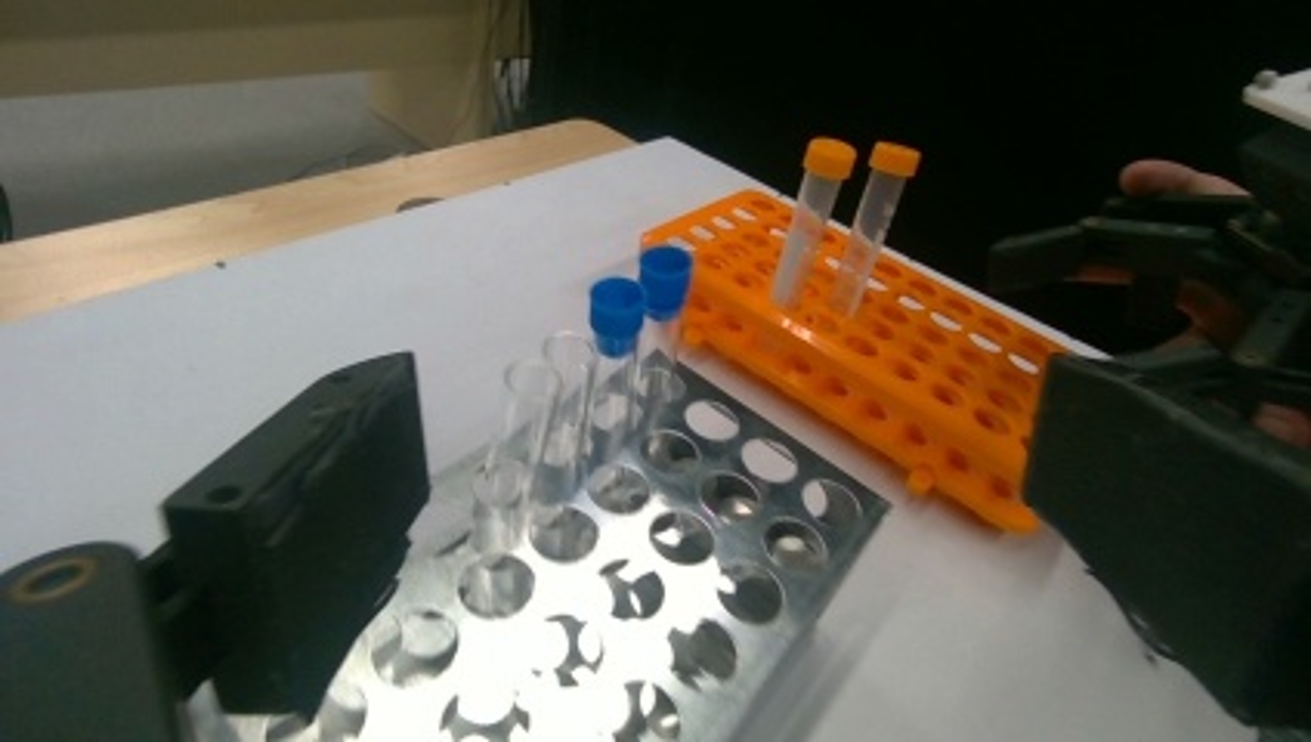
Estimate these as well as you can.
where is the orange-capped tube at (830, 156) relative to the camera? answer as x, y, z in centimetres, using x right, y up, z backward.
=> (7.6, 9.3, -29.1)
